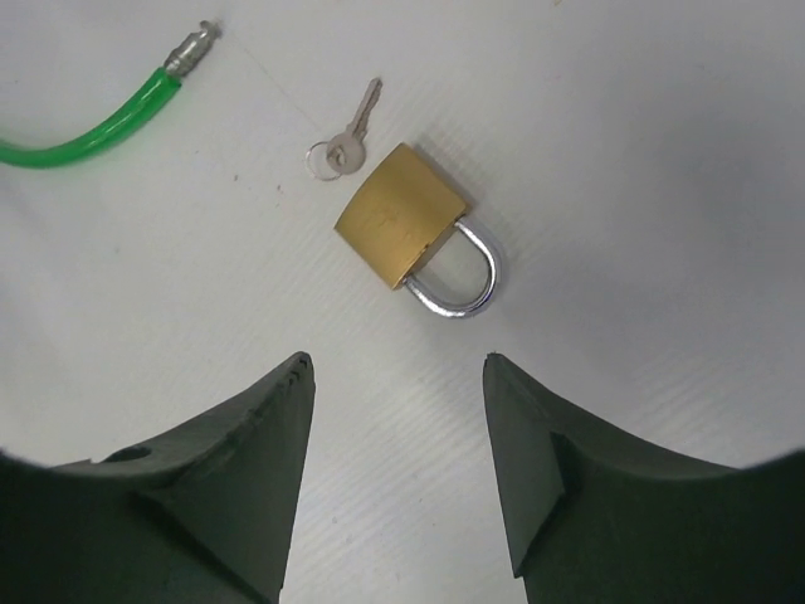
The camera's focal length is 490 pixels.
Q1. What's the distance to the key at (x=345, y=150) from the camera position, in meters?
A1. 0.222 m

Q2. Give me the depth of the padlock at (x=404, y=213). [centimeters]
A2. 19.7 cm

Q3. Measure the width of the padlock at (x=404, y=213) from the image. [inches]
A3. 1.8 in

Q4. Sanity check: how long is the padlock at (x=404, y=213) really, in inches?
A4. 2.8 in

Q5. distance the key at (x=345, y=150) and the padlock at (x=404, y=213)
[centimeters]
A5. 4.9 cm

